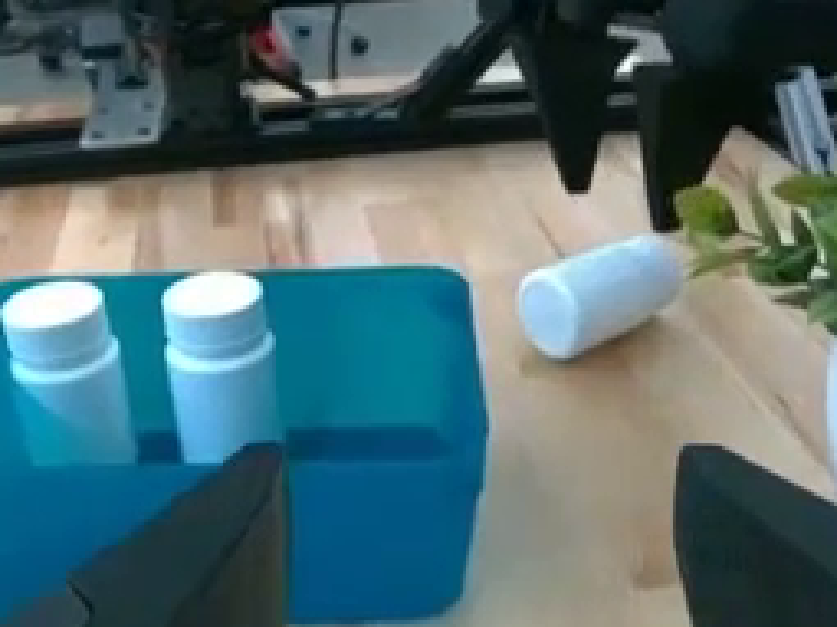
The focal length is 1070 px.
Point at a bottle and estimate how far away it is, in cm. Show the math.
Position in the image: (224, 349)
Opposite edges: (168, 371), (273, 361)
Size in the image = √((273 − 168)² + (371 − 361)²) = 105 px
Physical size ≈ 3.7 cm
Distance = focal length × physical size / size in the image = 1070 × 3.7 / 105 = 37.7 cm
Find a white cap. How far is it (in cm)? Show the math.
Position in the image: (57, 326)
Opposite edges: (4, 324), (106, 324)
Size in the image = 106 − 4 = 102 px
Physical size ≈ 3.4 cm
Distance = focal length × physical size / size in the image = 1070 × 3.4 / 102 = 35.7 cm
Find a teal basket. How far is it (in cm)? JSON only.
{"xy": [4, 520], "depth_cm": 31.1}
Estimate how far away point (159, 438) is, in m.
0.42
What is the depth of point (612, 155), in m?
0.69
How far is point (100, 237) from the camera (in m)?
0.61
